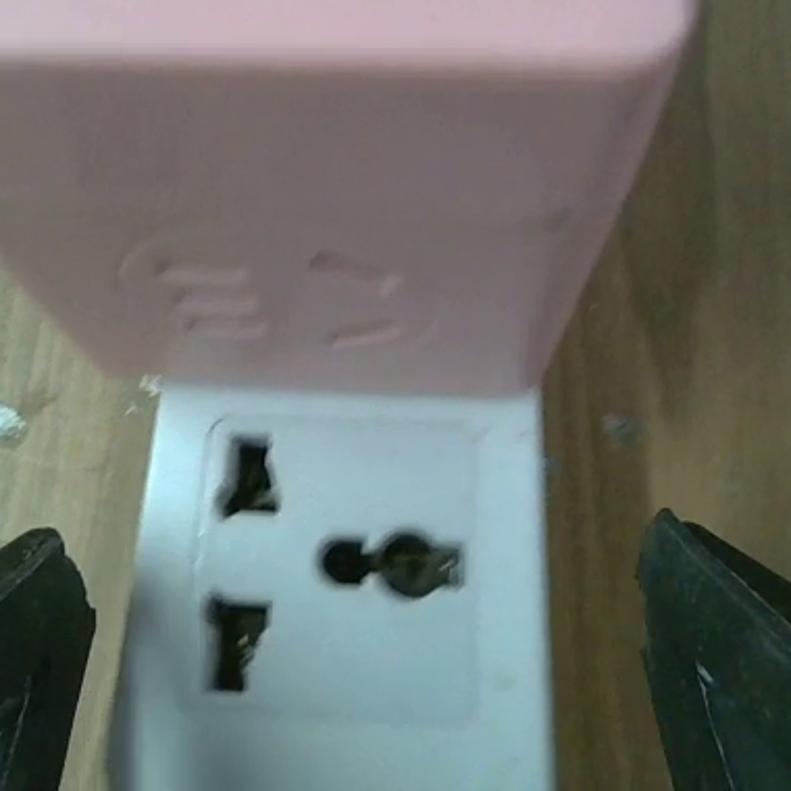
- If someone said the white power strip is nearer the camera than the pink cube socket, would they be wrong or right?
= wrong
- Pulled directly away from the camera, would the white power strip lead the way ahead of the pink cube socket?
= yes
